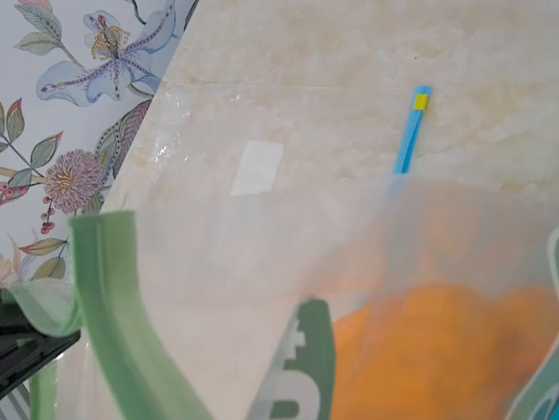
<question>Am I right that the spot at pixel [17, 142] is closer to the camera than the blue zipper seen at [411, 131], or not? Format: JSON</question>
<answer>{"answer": false}</answer>
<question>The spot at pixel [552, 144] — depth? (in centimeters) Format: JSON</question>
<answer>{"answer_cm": 37.0}</answer>
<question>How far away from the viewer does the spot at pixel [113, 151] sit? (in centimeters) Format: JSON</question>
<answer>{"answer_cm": 68.3}</answer>
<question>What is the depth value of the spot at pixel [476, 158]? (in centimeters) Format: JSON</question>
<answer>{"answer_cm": 39.5}</answer>
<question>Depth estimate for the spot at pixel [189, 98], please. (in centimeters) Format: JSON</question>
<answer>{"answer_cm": 60.0}</answer>
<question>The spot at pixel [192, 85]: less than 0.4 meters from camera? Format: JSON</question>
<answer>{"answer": false}</answer>
